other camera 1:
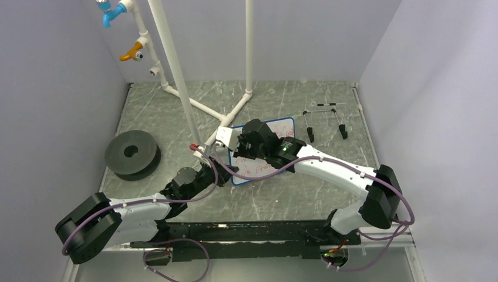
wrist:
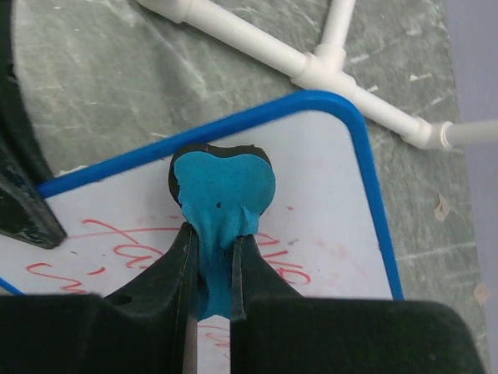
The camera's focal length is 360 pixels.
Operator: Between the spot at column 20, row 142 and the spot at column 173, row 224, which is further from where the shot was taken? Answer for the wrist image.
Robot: The spot at column 173, row 224
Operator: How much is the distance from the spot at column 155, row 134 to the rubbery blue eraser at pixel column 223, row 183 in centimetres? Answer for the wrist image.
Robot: Approximately 21.3 cm
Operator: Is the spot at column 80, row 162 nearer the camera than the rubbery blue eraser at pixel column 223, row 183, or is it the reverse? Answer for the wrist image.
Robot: The rubbery blue eraser at pixel column 223, row 183
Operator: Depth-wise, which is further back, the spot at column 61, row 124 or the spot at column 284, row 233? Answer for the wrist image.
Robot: The spot at column 61, row 124
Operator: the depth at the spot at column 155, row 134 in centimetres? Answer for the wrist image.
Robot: Approximately 31.9 cm
